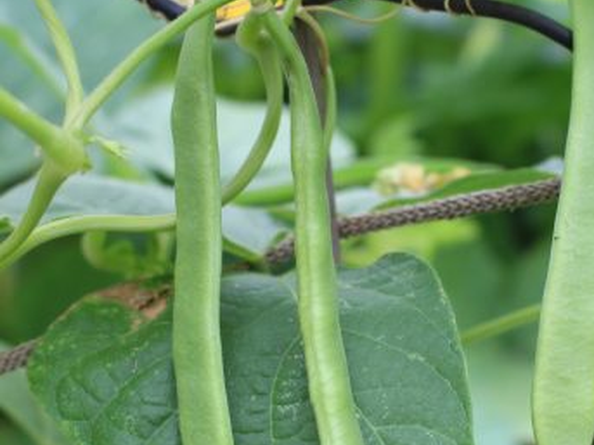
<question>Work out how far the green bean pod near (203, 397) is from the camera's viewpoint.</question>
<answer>approx. 42.3 cm</answer>
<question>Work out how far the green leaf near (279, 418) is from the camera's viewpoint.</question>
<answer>approx. 43.5 cm</answer>
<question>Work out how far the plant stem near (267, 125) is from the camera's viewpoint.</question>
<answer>approx. 45.8 cm</answer>
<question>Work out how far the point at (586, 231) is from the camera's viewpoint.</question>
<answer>approx. 41.6 cm</answer>
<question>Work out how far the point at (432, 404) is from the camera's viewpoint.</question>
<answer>approx. 43.1 cm</answer>
